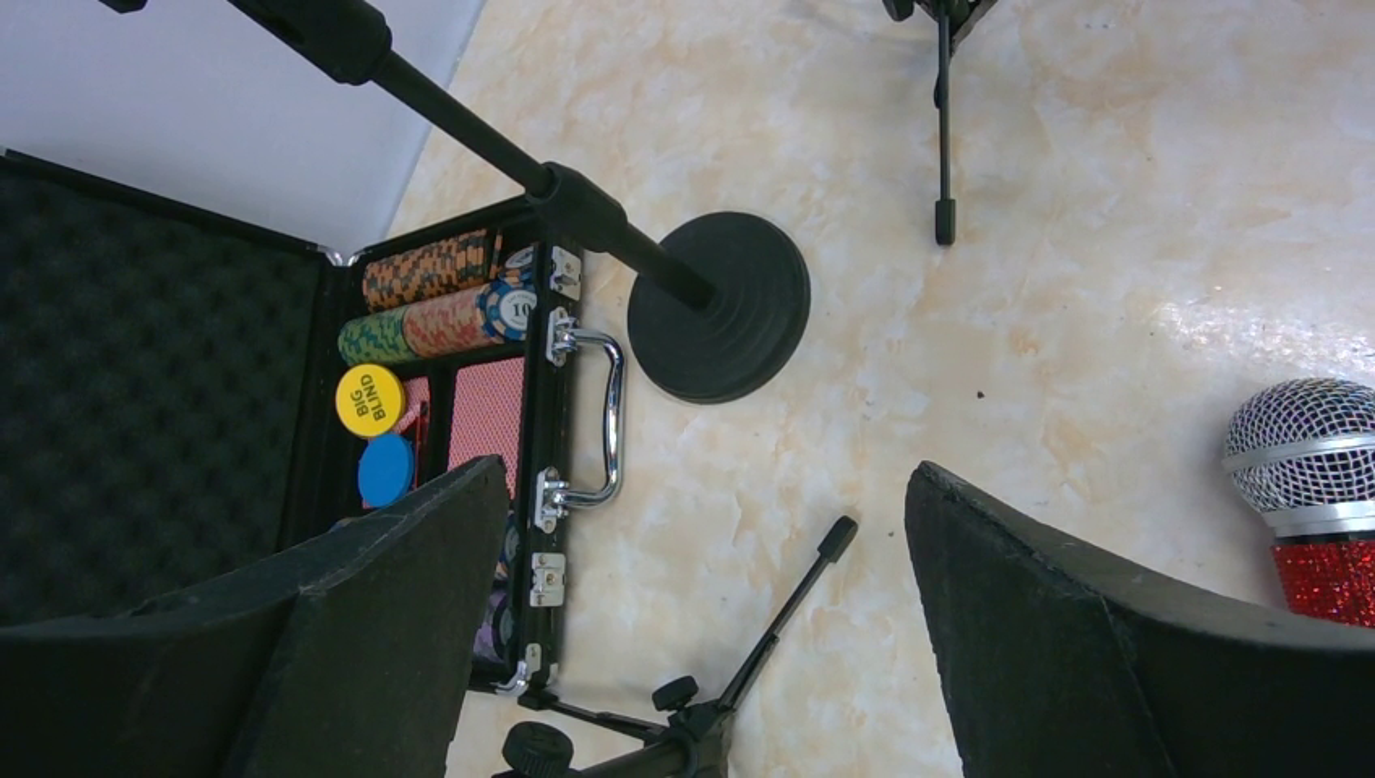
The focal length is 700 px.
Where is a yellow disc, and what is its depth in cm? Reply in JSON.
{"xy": [370, 396], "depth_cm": 48.2}
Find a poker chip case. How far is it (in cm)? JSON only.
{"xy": [179, 449], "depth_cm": 44.9}
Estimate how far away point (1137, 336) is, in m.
0.292
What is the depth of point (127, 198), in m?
0.447
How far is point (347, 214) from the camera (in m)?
0.584
